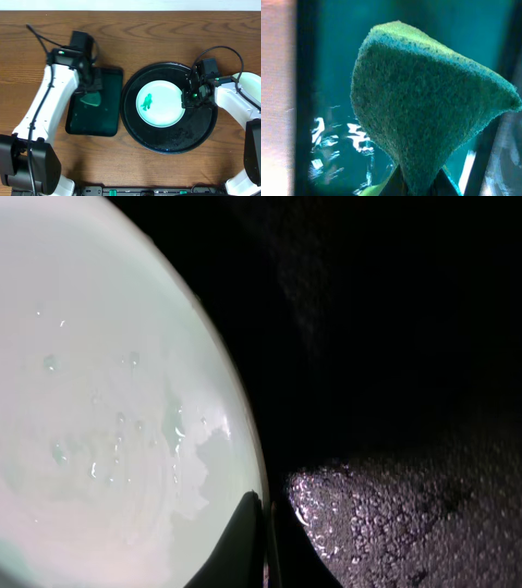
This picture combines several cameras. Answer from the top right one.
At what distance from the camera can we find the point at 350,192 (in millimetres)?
255

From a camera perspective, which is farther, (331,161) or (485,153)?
(331,161)

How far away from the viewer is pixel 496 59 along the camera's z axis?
7.85 inches

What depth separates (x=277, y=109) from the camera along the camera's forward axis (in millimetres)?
236

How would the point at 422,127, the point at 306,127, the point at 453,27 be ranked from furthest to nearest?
the point at 306,127 → the point at 453,27 → the point at 422,127

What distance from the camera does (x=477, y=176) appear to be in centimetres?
21.8

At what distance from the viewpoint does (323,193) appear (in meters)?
0.258

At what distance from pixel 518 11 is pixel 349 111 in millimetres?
193

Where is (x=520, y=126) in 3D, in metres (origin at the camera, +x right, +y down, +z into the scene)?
(0.143, 0.032, 0.217)

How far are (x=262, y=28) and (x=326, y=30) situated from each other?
0.061m

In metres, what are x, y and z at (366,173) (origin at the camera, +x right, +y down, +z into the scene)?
(-0.028, 0.087, 0.247)

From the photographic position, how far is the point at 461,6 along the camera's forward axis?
19.0cm

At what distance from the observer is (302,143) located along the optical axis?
22.4 centimetres

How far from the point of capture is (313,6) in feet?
0.649

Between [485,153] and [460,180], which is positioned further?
[460,180]

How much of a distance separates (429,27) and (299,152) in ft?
0.579

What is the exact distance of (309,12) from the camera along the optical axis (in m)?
0.197

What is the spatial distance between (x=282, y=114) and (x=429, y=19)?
0.590 feet

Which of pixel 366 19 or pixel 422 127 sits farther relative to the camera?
pixel 366 19

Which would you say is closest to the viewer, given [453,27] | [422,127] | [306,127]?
[422,127]

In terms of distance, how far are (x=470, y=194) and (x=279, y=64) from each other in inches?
9.63

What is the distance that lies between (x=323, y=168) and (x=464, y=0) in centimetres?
23.0

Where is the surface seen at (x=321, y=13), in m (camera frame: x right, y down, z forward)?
(-0.063, -0.077, 0.203)
